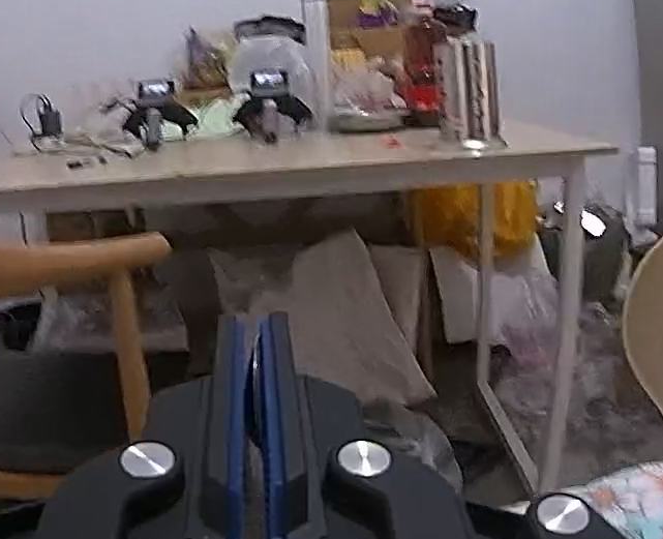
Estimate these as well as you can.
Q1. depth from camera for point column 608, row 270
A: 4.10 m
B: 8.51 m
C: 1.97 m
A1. C: 1.97 m

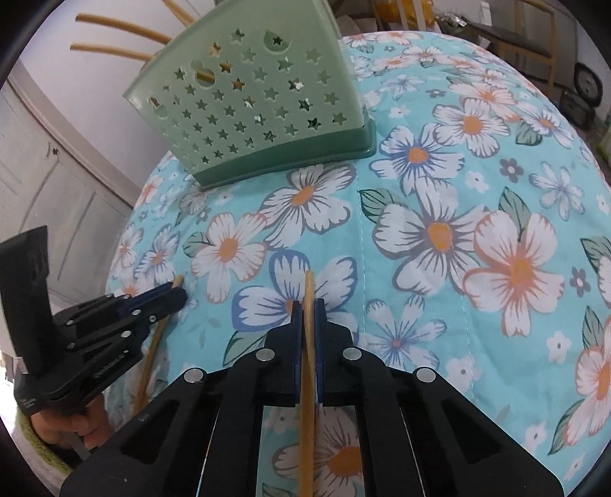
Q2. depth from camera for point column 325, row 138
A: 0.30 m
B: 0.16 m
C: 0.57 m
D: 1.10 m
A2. B: 0.16 m

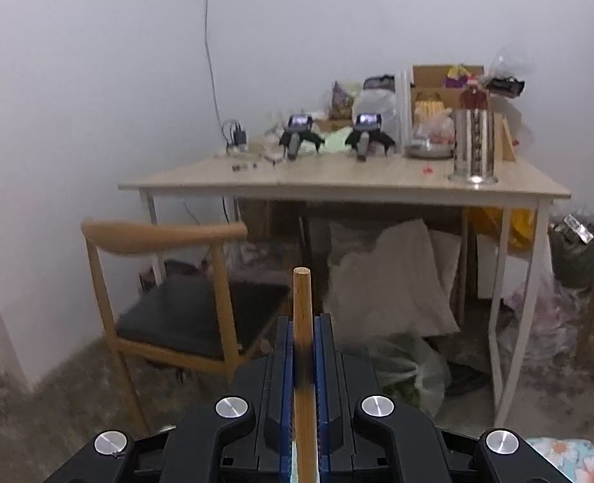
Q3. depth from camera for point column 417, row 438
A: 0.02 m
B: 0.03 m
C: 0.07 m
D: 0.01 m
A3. C: 0.07 m

